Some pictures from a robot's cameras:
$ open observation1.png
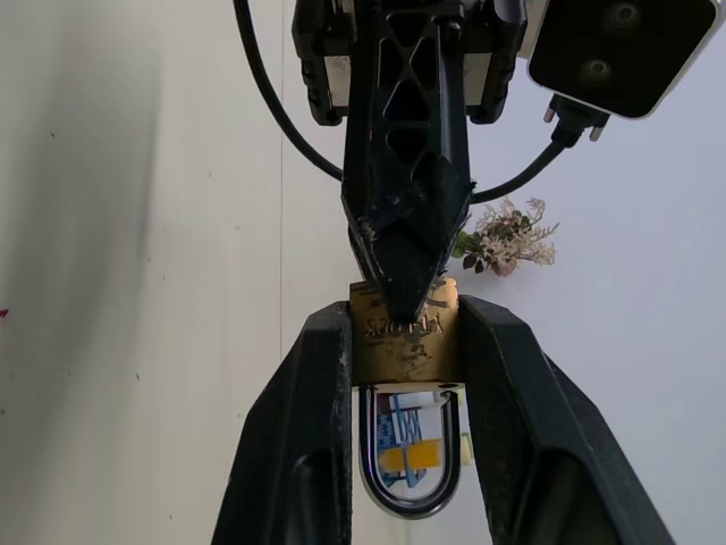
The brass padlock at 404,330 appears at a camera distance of 9.0 centimeters.
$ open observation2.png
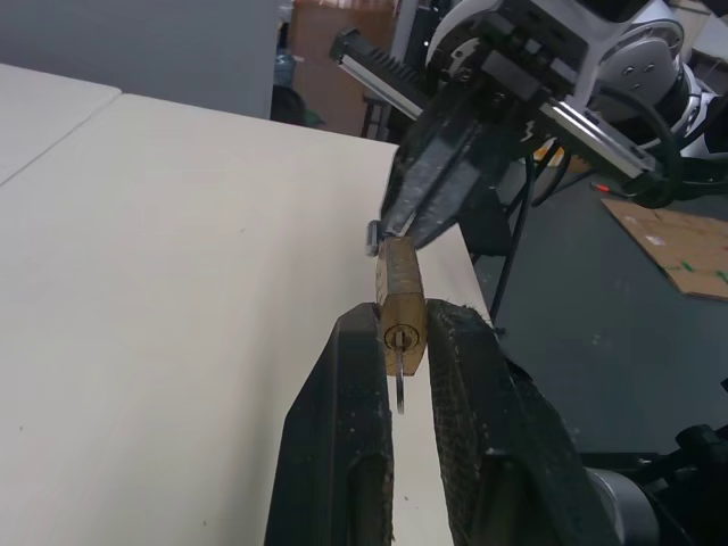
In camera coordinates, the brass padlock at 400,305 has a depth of 9.7 centimeters.
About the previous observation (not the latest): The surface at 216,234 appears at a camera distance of 31.4 centimeters.
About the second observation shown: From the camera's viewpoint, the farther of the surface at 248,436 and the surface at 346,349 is the surface at 248,436.
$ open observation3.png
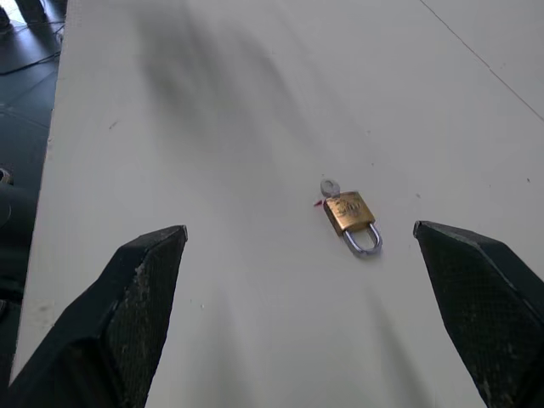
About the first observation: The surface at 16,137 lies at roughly 18.3 centimeters from the camera.
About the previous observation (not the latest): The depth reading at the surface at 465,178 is 13.4 centimeters.
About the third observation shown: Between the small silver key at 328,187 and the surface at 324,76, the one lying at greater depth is the surface at 324,76.
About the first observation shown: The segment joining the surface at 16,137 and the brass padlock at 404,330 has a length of 19.0 centimeters.
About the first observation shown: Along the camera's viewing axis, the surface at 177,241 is 27.2 centimeters out.
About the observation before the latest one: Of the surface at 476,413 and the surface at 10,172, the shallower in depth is the surface at 476,413.
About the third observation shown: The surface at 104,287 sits 6.5 centimeters from the camera.
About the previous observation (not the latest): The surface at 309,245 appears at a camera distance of 36.2 centimeters.
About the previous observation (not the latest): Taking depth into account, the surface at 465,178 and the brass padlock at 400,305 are 5.6 centimeters apart.
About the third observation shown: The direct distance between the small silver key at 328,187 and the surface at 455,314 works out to 14.1 centimeters.
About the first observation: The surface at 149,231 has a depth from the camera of 25.0 centimeters.
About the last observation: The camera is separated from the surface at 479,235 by 8.1 centimeters.
